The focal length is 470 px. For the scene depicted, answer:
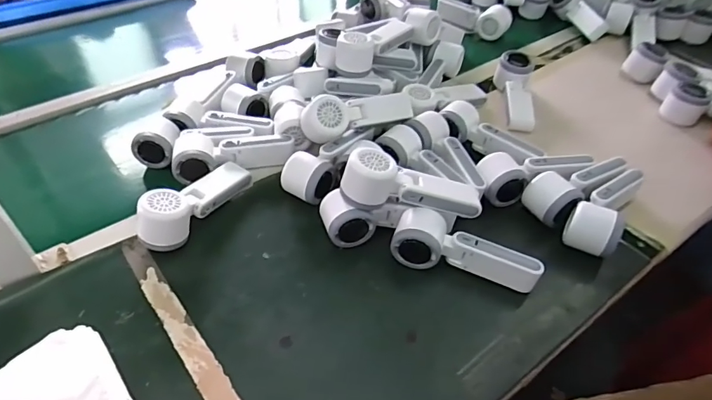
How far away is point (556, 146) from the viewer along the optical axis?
2.407 ft

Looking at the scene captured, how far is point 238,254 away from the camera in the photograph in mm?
559

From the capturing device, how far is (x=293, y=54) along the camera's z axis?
0.832 meters

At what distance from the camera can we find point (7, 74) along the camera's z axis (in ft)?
4.645

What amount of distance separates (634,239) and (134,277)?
2.051 feet

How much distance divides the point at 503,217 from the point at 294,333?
366mm

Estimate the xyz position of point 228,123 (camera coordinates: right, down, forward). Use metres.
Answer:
(-0.191, -0.114, 0.697)

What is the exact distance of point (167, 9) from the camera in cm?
117.5

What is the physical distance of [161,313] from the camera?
49.6cm

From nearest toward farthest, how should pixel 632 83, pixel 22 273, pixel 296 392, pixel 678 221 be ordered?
pixel 296 392
pixel 22 273
pixel 678 221
pixel 632 83

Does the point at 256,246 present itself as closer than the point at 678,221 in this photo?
Yes

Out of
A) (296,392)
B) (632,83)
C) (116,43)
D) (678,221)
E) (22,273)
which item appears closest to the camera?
(296,392)

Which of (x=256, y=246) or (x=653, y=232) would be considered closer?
(x=256, y=246)

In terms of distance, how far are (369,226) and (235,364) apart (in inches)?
8.55

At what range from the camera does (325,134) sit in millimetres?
629

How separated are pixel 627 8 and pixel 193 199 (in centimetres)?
93.7

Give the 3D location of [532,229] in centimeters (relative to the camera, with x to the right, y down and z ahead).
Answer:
(23.9, 4.1, 64.4)

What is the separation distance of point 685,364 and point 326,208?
1.011 metres

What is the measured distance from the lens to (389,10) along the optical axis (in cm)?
92.6

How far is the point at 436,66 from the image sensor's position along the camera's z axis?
82.5 centimetres

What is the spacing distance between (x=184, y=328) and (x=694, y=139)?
81.4 cm

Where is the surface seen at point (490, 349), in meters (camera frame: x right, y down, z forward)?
(0.140, 0.158, 0.493)

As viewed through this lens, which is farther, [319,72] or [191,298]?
[319,72]
